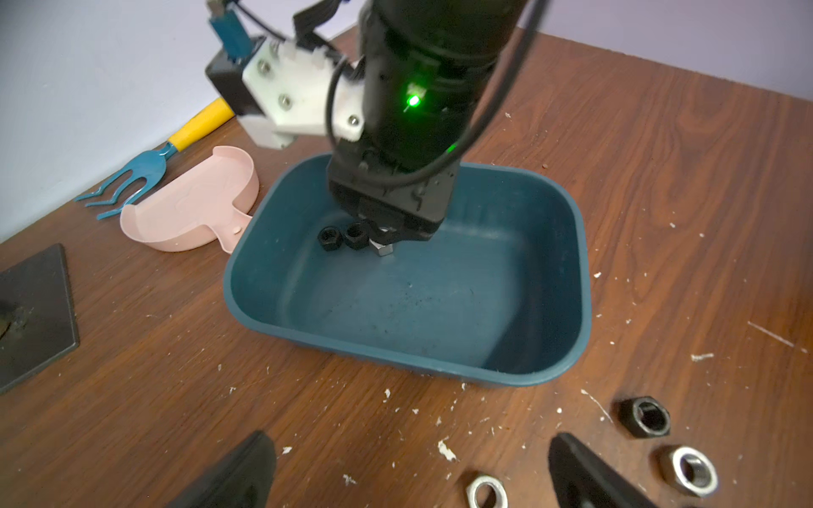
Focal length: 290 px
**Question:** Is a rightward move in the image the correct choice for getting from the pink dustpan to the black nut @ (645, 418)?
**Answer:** yes

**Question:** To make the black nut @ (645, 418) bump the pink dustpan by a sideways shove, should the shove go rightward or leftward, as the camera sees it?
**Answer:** leftward

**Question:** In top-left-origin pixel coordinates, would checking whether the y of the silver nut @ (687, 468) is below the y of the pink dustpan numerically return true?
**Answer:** no

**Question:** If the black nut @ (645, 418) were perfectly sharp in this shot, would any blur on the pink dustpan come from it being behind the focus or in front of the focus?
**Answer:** behind the focus

